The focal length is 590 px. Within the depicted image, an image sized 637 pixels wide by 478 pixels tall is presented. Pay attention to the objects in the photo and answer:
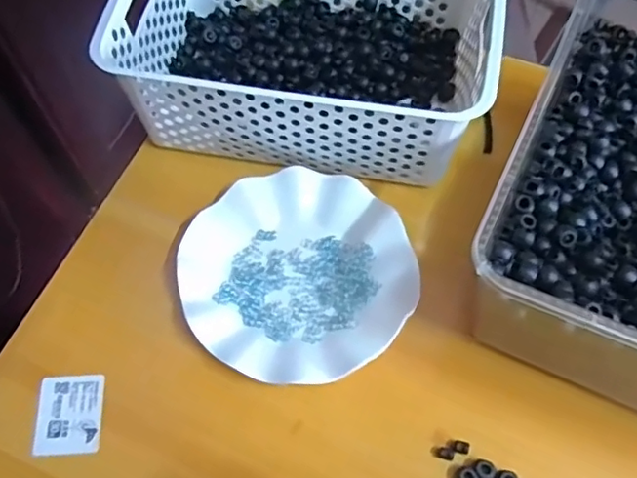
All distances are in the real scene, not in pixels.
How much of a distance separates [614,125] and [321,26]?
27.5 centimetres

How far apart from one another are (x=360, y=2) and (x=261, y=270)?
11.29 inches

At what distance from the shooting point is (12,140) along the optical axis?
80.5 centimetres

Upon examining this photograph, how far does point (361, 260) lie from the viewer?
489 mm

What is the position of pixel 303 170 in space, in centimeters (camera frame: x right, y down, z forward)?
(-1.4, -5.8, 51.5)

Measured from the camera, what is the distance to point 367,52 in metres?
0.568

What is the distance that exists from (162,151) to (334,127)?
0.173 meters

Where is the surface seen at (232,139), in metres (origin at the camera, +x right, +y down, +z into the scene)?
(-0.074, -0.084, 0.508)

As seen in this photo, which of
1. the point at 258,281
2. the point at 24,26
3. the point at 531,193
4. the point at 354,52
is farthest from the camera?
the point at 24,26

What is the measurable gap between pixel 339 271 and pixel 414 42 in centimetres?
24.7

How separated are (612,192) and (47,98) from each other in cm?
70.3

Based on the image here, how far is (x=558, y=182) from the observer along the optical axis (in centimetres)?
44.2

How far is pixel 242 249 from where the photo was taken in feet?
1.631

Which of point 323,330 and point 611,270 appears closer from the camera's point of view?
point 611,270

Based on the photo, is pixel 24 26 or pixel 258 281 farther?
pixel 24 26

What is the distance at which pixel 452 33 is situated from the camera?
0.598 meters

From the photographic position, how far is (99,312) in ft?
1.569

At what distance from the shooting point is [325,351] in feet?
1.485

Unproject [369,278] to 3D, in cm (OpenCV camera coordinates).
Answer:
(4.0, 3.3, 48.0)

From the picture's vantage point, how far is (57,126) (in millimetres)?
845

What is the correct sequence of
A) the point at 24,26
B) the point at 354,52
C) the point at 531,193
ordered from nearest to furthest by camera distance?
the point at 531,193
the point at 354,52
the point at 24,26

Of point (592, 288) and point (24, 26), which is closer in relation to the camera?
point (592, 288)

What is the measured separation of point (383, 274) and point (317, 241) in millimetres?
64
